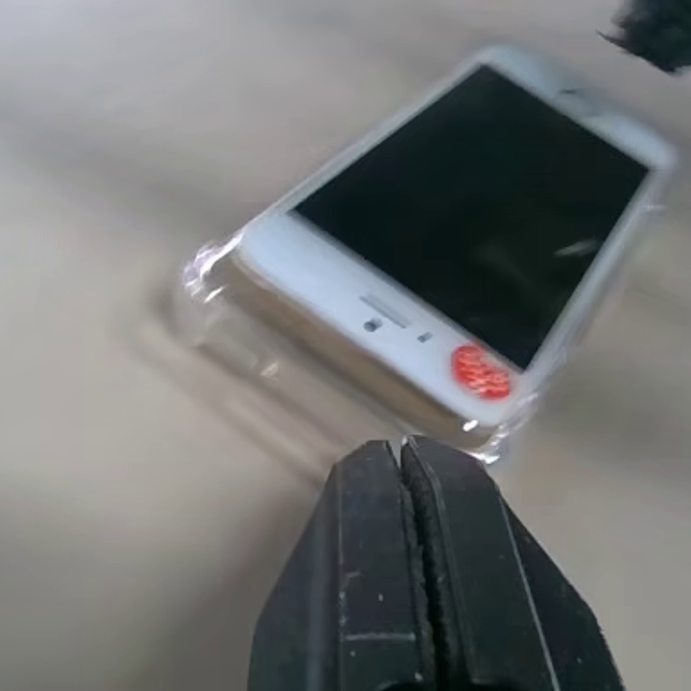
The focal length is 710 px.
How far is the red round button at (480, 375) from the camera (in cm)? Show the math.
Physical span ≈ 1.2 cm
Opposite edges: (453, 353), (508, 398)
Apparent span = √((508 - 453)² + (398 - 353)²) = 71 px
Distance = focal length · physical span / apparent span = 710 · 1.2 / 71 = 12.0 cm
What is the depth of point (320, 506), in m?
0.090
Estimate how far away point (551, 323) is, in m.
0.134
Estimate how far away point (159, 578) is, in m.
0.087
